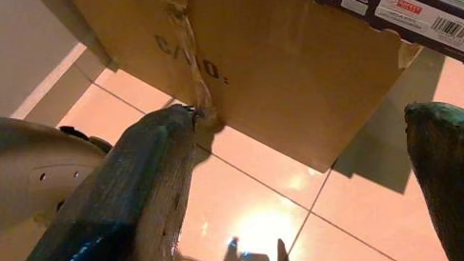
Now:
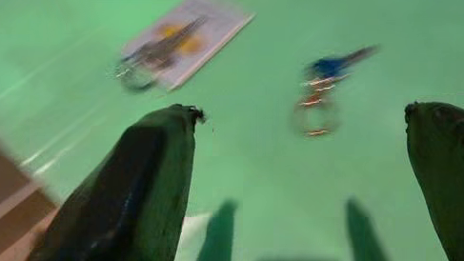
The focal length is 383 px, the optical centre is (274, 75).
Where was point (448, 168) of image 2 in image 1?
on the gripper
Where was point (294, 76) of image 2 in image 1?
out of view
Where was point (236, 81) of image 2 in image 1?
out of view
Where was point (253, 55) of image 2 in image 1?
out of view
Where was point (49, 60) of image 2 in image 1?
out of view
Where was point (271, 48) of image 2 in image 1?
out of view
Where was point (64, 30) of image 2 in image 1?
out of view
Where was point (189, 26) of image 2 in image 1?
out of view
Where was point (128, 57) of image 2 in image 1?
out of view
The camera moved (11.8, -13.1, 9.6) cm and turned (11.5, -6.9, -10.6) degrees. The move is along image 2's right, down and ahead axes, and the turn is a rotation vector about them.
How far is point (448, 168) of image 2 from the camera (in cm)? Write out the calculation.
Match in image 1: it moves with the camera, so can't triangulate
Depth ≈ 8.1 cm
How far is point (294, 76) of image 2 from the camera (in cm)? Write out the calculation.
Match in image 1: out of view, so can't triangulate
Depth ≈ 23.4 cm
